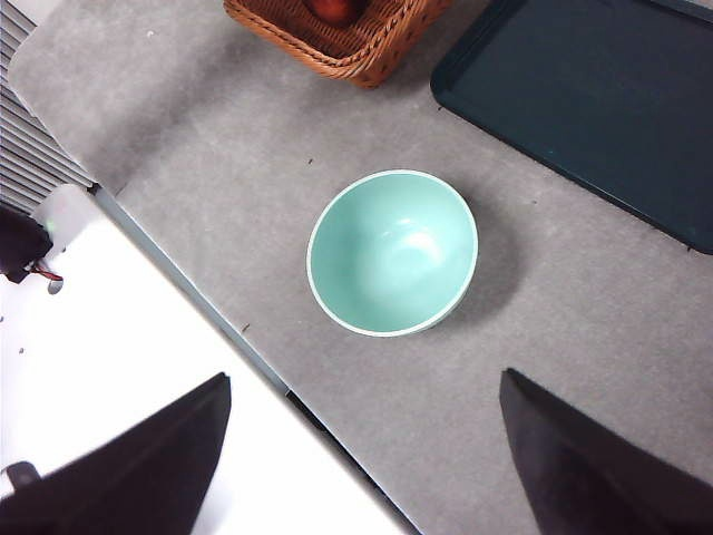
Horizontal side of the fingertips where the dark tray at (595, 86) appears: right
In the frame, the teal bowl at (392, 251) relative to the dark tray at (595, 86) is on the left.
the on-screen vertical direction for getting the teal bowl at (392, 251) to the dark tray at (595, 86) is up
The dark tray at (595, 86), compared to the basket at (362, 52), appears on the right side in the image.
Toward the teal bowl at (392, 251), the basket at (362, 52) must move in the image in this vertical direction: down.
